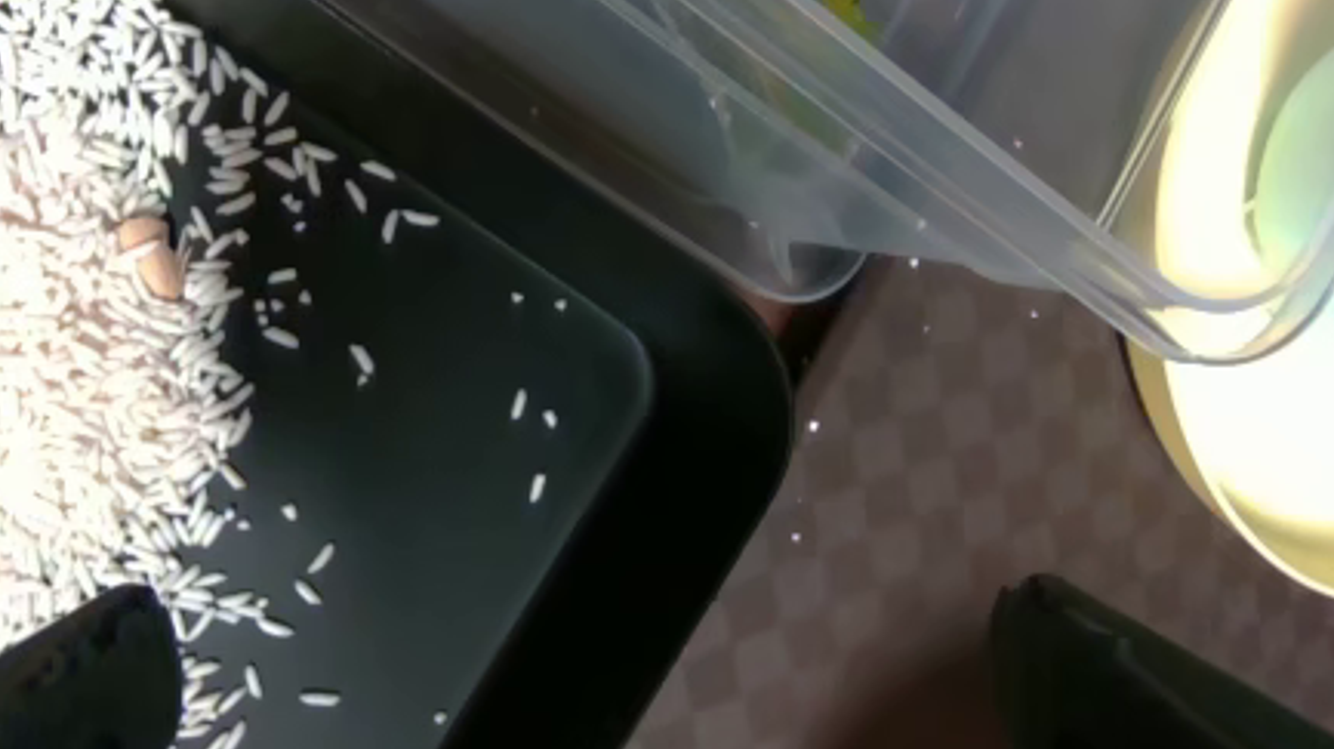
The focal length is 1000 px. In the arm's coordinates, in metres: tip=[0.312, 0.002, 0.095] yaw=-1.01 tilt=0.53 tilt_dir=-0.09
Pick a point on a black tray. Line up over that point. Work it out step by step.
Black tray: at (503, 618)
Going straight down, the gripper lands at: (392, 432)
Error right in the picture ≈ 0.023 m
Error up in the picture ≈ -0.039 m
Picture right, in the arm's axes = (cos(yaw), sin(yaw)) = (cos(-1.01), sin(-1.01)) = (0.532, -0.847)
Picture up, in the arm's axes = (-sin(yaw), cos(yaw)) = (0.847, 0.532)
Move = error right × picture right + error up × picture up = 0.023 × (0.532, -0.847) + (-0.039) × (0.847, 0.532) = (-0.021, -0.040) m
Target = tip + move = (0.312, 0.002) + (-0.021, -0.040) = (0.291, -0.038) m
Distance to move = √((-0.021)² + (-0.040)²) = 0.045 m
Already lined up (within 0.02 m)? 0.045 ≥ 0.02, so no
